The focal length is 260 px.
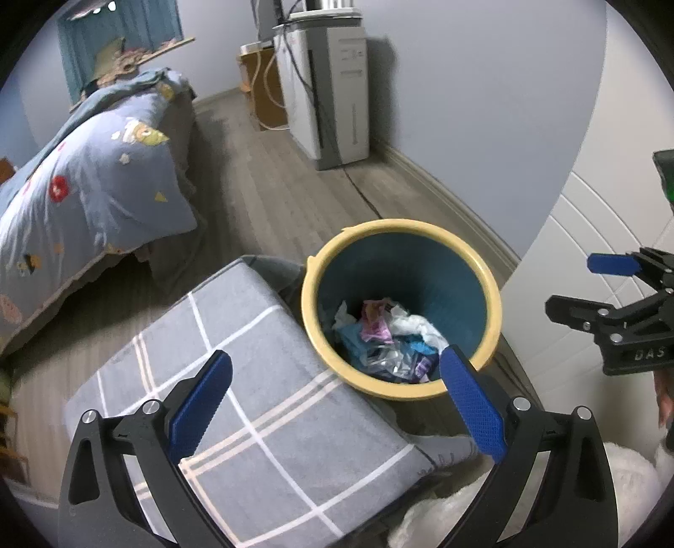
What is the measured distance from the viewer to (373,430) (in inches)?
9.73

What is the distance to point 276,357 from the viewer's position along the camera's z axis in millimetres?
307

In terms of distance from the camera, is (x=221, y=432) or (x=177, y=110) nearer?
(x=221, y=432)

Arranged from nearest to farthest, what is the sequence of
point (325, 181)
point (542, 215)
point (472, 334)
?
point (472, 334) < point (542, 215) < point (325, 181)

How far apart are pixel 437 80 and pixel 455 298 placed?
1.974 feet

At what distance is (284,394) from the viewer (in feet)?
0.92

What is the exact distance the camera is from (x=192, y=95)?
1.45m

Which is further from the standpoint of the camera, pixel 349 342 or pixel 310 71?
pixel 310 71

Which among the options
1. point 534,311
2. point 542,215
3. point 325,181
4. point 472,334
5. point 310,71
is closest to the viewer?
point 472,334

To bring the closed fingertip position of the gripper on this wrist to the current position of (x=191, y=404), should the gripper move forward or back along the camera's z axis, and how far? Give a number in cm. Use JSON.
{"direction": "back", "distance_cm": 6.1}

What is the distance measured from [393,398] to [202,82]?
3.29m

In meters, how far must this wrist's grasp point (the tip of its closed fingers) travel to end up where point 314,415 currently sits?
0.18

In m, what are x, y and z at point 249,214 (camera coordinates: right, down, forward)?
(-0.301, -0.220, 0.836)

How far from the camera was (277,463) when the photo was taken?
0.23 metres

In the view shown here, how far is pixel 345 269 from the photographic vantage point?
40.2 centimetres

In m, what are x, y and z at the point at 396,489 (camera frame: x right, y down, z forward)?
(0.063, 0.226, 0.205)

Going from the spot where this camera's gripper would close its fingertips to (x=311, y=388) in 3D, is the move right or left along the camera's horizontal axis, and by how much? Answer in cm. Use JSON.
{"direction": "left", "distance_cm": 3.0}

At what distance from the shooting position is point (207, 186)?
0.99 metres

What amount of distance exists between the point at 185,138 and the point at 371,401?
1.41m

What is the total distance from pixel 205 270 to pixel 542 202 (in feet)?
2.98

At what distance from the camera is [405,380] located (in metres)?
0.41

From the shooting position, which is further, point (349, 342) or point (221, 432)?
point (349, 342)

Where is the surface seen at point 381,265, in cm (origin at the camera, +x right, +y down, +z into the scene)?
(7.6, -2.2, 44.0)

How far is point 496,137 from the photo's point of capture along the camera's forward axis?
464 millimetres

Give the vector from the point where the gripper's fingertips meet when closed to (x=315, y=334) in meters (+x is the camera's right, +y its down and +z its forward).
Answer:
(-0.025, 0.028, 0.155)

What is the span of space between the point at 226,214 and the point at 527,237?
3.091 feet

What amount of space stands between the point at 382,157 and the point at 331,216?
1.357 ft
